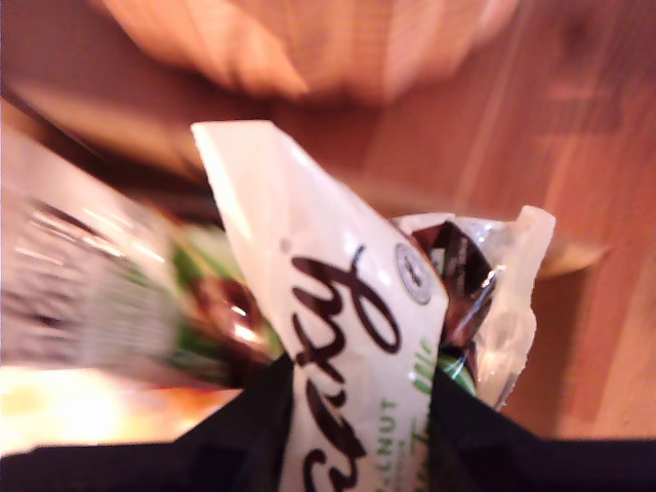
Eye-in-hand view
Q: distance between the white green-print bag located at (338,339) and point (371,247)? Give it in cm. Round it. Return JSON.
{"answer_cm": 2}

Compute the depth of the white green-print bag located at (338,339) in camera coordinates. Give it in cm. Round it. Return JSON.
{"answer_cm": 8}

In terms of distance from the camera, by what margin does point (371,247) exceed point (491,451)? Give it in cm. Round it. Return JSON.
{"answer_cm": 2}

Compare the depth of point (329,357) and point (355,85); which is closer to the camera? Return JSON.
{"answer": "point (329,357)"}

